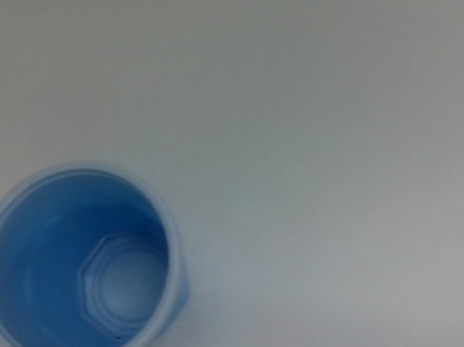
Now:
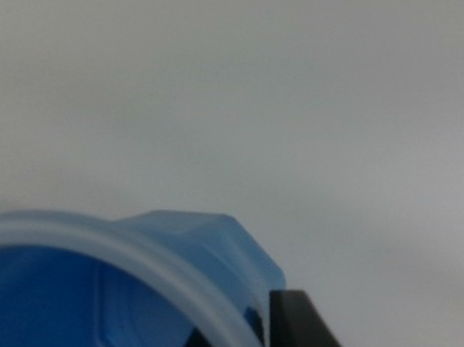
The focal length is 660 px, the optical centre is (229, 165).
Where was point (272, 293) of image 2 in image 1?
on the gripper
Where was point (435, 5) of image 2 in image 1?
out of view
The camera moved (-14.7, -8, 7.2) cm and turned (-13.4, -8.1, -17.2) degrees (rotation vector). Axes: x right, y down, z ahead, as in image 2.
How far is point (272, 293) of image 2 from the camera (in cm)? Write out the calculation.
In image 1: it moves with the camera, so can't triangulate
Depth by eye ~ 11.5 cm
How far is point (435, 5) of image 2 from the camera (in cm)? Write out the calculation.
In image 1: out of view, so can't triangulate
Depth by eye ~ 26.5 cm
